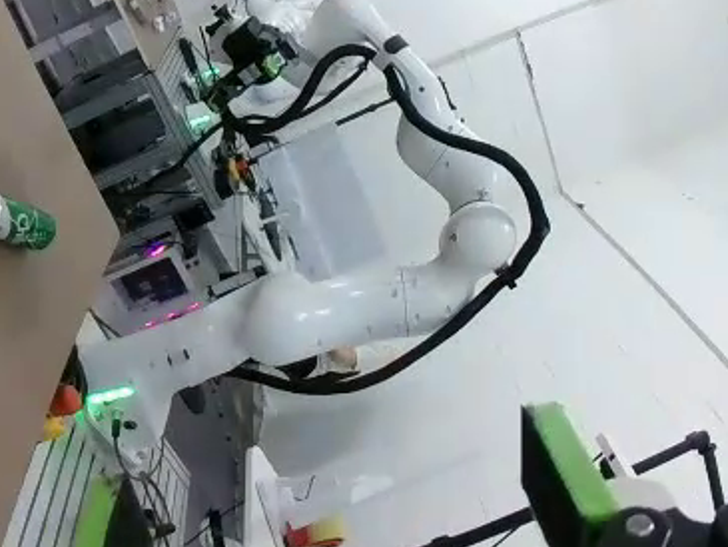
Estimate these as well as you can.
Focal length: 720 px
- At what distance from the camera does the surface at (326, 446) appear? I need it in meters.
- Roughly 3.926 m.
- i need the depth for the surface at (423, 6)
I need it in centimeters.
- It's about 417.9 cm away.
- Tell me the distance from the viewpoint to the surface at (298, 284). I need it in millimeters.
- 1064 mm from the camera.
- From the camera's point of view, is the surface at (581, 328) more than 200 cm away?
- yep
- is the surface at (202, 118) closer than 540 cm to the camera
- yep
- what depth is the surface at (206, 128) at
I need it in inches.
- The depth is 99.7 in.
